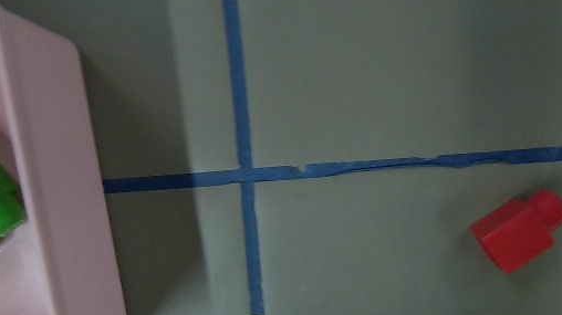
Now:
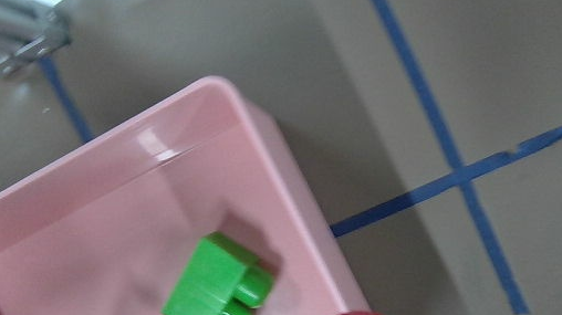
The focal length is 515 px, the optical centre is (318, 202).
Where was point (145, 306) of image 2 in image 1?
out of view
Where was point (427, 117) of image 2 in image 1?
[232, 109]
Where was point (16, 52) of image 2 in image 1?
out of view
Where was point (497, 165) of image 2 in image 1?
[281, 177]
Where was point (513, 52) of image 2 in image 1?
[330, 79]
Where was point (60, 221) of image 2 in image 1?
out of view
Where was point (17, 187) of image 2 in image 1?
out of view
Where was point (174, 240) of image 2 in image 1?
out of view
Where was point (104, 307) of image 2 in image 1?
out of view
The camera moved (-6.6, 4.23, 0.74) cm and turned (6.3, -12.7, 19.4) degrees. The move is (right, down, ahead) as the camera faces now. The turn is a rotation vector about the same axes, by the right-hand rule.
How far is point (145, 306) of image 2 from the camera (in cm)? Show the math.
Match in image 1: out of view, so can't triangulate
Depth ≈ 39.4 cm
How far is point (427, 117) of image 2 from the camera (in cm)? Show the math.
Match in image 1: (232, 109)
Lens distortion: small
With the camera's turn undone = (232, 109) rotated by (-6.3, 12.7, -19.4) degrees = (329, 181)
Shift in x = 329 − 427 = -98 px
Pixels from centre = 329 − 318 = 11 px
Depth = (focal length × move right − pixels from centre × move ahead) ÷ shift = (515 × (-6.6) − 11 × 0.74) ÷ (-98) = (-3399 − 8.14) ÷ (-98) = -3407.14 ÷ (-98) = 34.8 cm
